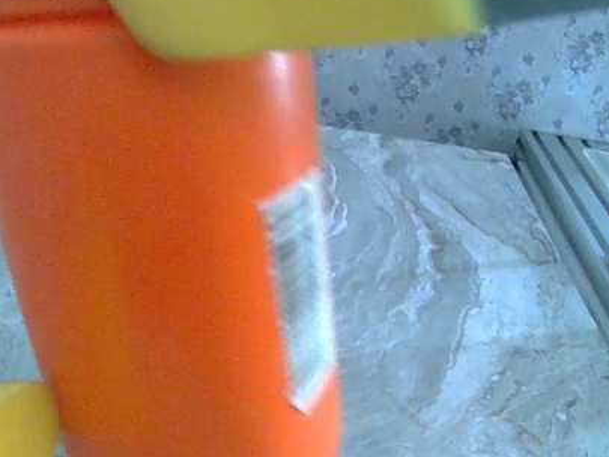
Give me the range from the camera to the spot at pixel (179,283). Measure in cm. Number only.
8.3
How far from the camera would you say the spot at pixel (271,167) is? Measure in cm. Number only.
8.4
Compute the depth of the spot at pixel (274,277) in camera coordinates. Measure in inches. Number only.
3.5
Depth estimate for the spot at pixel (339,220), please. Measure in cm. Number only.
44.9
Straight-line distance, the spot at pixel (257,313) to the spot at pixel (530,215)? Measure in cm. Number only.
45.8
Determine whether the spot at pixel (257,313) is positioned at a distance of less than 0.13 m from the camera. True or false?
True.
